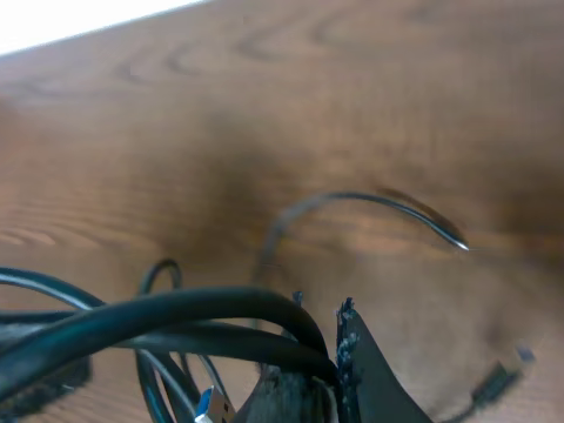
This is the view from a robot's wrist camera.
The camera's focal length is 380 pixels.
- Find the distance between point (536, 38) and the camera. [m] Round it.
= 0.30
- Find the distance between point (428, 405) and the camera. [m] Round it.
= 0.25
- Find the distance between point (321, 226) and the camera. [m] Round it.
= 0.33
